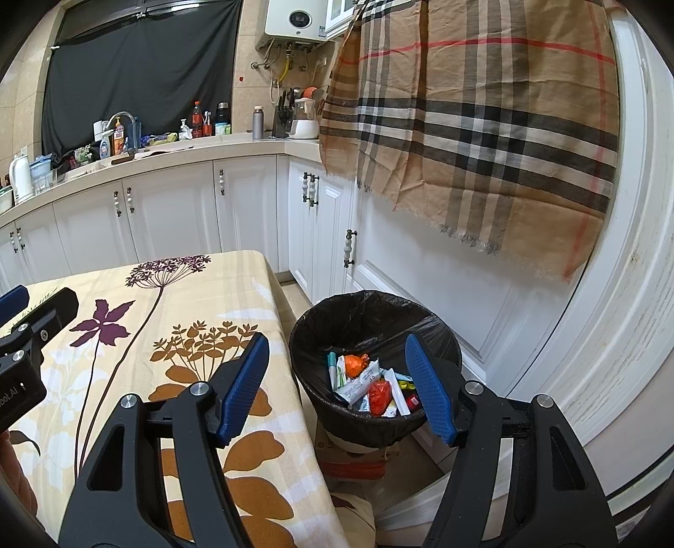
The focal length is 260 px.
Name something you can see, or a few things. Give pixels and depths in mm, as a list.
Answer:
- checked tan cloth (484,126): 270 mm
- bin (374,362): 452 mm
- trash (373,390): 395 mm

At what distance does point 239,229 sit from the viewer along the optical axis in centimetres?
117.4

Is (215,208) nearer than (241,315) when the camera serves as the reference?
No

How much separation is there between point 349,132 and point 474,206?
0.377m

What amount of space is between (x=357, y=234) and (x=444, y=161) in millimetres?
394

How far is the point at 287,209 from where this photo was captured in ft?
4.071

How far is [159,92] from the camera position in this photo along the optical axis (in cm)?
102.3

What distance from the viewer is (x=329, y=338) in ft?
1.599

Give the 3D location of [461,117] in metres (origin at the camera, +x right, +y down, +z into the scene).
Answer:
(0.177, -0.221, 0.295)

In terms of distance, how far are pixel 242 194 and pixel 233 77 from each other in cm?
90.7

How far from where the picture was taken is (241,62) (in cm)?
113.9

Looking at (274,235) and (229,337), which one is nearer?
(229,337)

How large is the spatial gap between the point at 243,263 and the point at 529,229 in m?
0.438

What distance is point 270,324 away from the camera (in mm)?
300

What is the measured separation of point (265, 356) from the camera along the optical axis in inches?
4.08

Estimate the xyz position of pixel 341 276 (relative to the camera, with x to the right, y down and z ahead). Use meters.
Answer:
(0.011, 0.016, 0.863)

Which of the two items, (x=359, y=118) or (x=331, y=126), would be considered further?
(x=331, y=126)

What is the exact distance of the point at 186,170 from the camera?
0.913m
